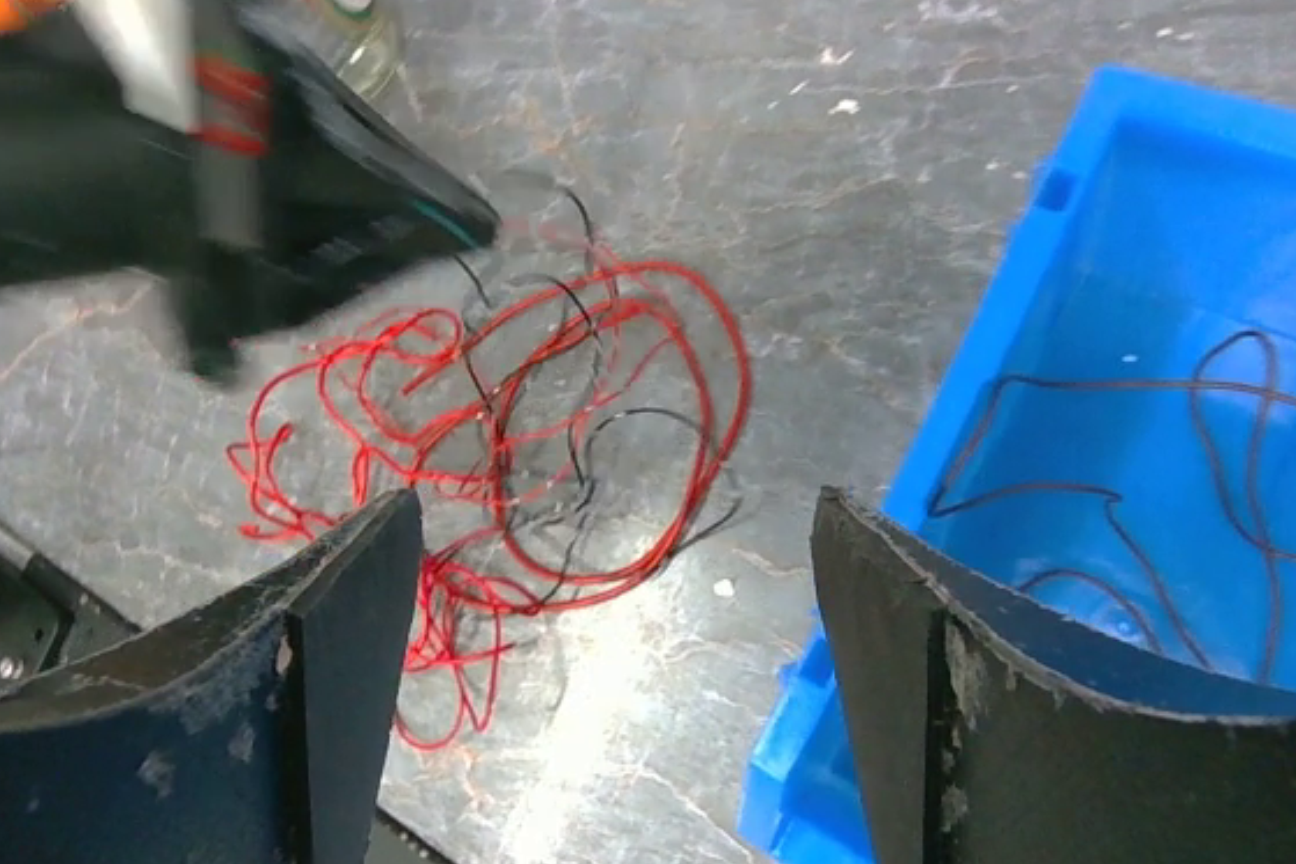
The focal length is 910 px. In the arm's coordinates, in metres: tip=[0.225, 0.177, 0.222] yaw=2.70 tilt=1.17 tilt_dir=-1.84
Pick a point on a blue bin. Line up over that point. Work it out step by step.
Blue bin: at (1195, 221)
Spot straight below the gripper: (820, 581)
Gap right in the picture ≈ 0.124 m
Gap up in the picture ≈ 0.092 m
Picture right, in the arm's axes = (cos(yaw), sin(yaw)) = (cos(2.70), sin(2.70)) = (-0.904, 0.427)
Picture up, in the arm's axes = (-sin(yaw), cos(yaw)) = (-0.427, -0.904)
Move = gap right · picture right + gap up · picture up = 0.124 · (-0.904, 0.427) + 0.092 · (-0.427, -0.904) = (-0.151, -0.030) m
Target = tip + move = (0.225, 0.177) + (-0.151, -0.030) = (0.074, 0.147) m
Distance to move = √((-0.151)² + (-0.030)²) = 0.154 m
Already lined up (within 0.02 m)? 0.154 ≥ 0.02, so no
